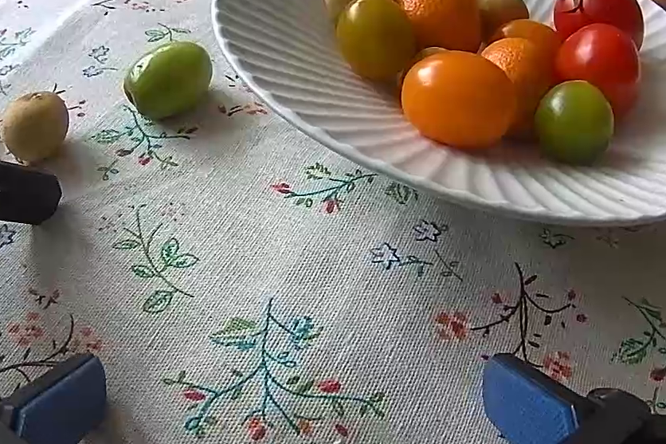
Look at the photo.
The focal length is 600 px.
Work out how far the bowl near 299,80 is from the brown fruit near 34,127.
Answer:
9.4 centimetres.
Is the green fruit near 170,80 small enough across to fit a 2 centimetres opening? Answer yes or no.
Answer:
No.
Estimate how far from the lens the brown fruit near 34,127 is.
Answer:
19.3 centimetres.
